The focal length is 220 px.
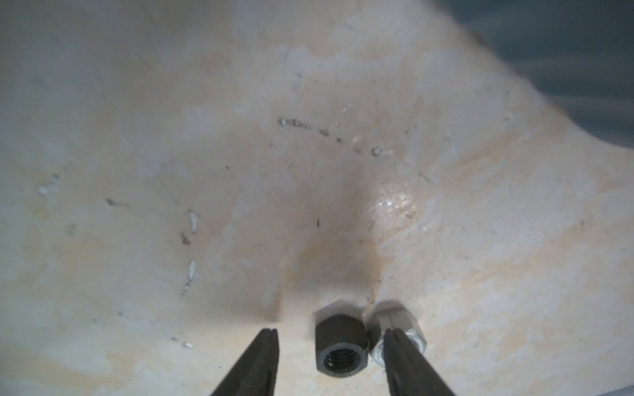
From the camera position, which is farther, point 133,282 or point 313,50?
point 133,282

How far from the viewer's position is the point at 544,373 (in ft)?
0.44

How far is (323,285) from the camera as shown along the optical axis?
9.6 centimetres

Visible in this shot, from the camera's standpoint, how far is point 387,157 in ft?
0.25

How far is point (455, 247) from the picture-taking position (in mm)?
92

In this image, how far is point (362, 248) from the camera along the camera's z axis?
0.294 ft

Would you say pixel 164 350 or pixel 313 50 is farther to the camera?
pixel 164 350

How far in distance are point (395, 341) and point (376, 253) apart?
0.03 meters

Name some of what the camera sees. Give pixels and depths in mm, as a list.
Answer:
- silver nut [402, 319]: 100 mm
- black nut [341, 350]: 100 mm

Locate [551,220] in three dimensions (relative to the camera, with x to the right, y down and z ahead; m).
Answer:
(0.092, 0.004, 0.089)

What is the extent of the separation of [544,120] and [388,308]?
0.09 metres

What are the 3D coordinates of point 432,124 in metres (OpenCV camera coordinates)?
(0.035, -0.026, 0.072)

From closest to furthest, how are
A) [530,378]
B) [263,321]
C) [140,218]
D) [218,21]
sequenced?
[218,21]
[140,218]
[263,321]
[530,378]

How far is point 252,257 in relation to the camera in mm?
89

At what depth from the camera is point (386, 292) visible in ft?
0.33

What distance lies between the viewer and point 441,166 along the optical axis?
0.255 feet

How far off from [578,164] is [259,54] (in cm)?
11.5
